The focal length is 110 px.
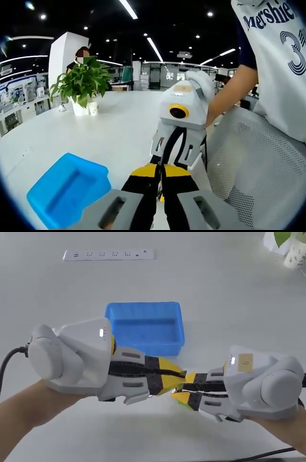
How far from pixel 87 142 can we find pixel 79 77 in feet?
1.117

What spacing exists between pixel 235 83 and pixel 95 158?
0.415 meters

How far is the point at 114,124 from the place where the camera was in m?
0.471

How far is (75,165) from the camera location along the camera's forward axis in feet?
0.592

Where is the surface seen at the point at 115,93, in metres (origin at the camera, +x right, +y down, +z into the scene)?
(-0.522, -0.299, 1.448)

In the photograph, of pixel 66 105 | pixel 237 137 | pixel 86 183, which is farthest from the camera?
pixel 66 105

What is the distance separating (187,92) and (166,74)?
17.695 feet

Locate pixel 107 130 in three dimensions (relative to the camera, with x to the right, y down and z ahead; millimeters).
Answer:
(-183, 62, 404)

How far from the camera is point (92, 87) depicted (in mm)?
514

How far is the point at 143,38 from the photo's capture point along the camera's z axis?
3.364 metres

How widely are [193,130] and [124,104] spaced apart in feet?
2.347

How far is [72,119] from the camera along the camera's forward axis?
49.3cm

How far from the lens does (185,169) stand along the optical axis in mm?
140

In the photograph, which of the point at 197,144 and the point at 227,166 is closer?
the point at 197,144

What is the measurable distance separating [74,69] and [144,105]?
0.546m

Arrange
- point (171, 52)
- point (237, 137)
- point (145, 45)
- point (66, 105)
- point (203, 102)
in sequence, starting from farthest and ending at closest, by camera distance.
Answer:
point (171, 52)
point (145, 45)
point (66, 105)
point (237, 137)
point (203, 102)

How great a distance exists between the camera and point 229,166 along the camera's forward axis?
179 millimetres

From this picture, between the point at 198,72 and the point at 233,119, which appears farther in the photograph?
the point at 233,119

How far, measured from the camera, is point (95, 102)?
1.816 feet

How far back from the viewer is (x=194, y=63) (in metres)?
4.888

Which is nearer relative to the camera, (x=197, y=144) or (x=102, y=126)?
(x=197, y=144)

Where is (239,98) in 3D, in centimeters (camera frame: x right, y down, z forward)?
(22.1, -4.3, 21.2)

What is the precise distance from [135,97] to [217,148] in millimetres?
1000
